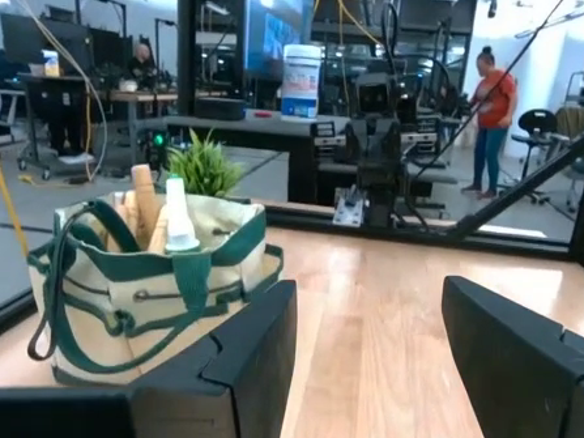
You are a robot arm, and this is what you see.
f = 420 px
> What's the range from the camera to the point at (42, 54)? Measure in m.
Estimated at 4.06 metres.
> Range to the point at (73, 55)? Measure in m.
Roughly 4.17 metres from the viewpoint.
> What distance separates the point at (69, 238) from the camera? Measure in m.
The point at (69, 238) sits about 0.30 metres away.
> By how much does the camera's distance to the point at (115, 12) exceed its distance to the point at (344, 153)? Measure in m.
4.38 metres, approximately.
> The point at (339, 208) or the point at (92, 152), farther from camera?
It's the point at (92, 152).
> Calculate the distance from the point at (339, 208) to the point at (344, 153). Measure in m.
~0.24 metres
